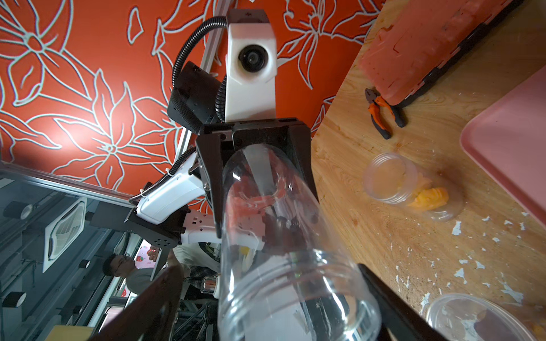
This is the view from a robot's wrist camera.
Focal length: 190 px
Guess how far the orange case seen at column 428, row 44 is from the lens. Measure in mm. A rough figure will do. 329 millimetres
Need depth of the spot at column 170, row 201 from the camera. Measure in mm. A rough figure will do. 376 millimetres
I'm checking: the spot at column 274, row 130 further than 100 millimetres from the camera? Yes
